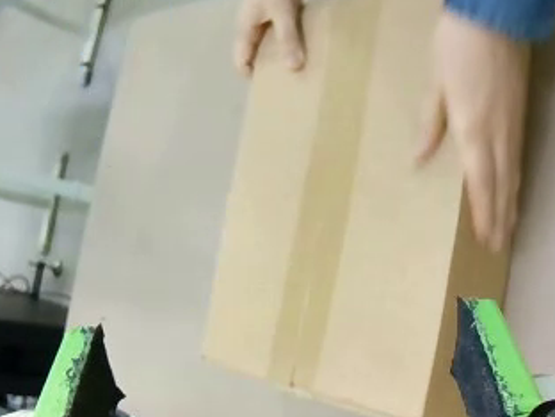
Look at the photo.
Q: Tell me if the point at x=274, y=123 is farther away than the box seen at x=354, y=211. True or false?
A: true
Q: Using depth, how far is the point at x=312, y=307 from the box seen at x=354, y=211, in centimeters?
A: I'd say 8.6 centimeters.
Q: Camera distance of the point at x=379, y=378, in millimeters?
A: About 469 millimeters from the camera.
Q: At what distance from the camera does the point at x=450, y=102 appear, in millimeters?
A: It's 445 millimeters away.
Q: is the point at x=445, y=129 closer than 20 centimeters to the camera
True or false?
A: false
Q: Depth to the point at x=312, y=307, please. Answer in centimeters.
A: 52.9 centimeters from the camera.
